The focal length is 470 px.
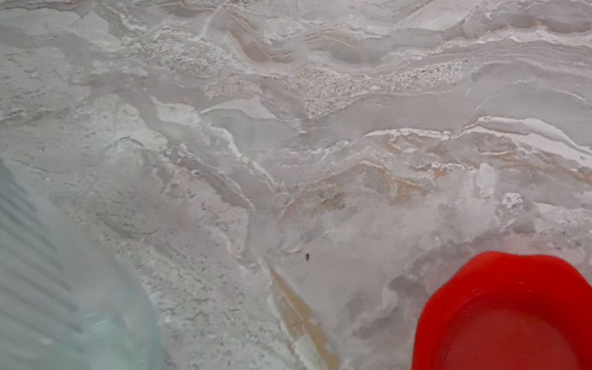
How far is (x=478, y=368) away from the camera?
16.5 centimetres

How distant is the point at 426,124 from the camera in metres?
0.230

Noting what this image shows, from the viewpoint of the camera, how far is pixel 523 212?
19.5cm

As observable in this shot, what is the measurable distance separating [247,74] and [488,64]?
0.440 feet

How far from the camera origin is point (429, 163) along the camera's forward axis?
0.717 feet

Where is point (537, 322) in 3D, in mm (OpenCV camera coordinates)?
(91, 50, 165)

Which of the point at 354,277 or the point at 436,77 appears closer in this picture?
the point at 354,277

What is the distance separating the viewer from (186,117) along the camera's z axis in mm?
265

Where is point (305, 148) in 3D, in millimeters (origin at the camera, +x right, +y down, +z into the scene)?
(6, -17, 238)

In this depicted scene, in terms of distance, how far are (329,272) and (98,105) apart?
0.155m

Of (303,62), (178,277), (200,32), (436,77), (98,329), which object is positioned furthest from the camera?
(200,32)

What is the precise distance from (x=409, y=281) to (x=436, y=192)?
0.041 m

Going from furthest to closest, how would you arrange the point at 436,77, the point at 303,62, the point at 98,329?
the point at 303,62, the point at 436,77, the point at 98,329

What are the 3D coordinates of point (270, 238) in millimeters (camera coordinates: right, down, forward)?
(-8, 21, 218)

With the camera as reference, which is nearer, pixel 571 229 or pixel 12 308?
pixel 12 308

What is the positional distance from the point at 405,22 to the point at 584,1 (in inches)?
4.54

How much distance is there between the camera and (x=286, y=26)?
0.287 metres

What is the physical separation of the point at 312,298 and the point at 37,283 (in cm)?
10.1

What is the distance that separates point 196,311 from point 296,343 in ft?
0.140

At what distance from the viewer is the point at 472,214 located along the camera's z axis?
0.657ft

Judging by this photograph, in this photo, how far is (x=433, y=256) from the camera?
0.195 meters

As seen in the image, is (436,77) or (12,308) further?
(436,77)

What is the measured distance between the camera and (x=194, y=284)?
21.6 cm
